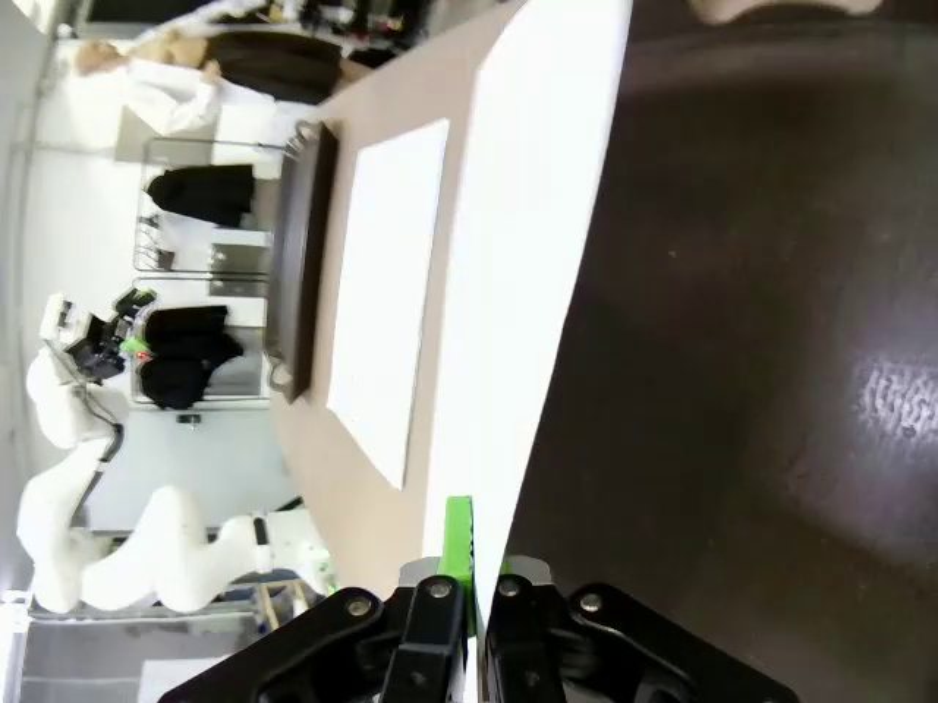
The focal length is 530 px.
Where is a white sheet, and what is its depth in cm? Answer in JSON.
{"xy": [396, 186], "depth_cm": 45.1}
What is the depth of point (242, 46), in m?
1.754
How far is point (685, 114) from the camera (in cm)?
18.2
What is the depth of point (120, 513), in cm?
423.6
